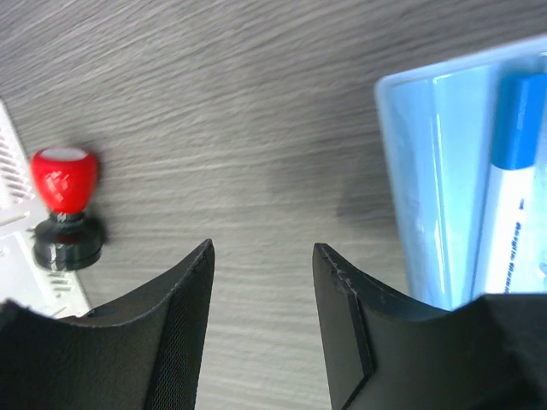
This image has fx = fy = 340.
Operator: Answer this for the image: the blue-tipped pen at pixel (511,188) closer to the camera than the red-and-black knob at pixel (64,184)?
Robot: Yes
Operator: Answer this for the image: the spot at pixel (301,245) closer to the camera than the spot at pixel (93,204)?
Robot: Yes
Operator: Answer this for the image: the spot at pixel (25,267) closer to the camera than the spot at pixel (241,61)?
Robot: No
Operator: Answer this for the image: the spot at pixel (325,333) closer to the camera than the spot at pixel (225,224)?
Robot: Yes
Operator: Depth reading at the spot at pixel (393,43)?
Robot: 12.8 centimeters
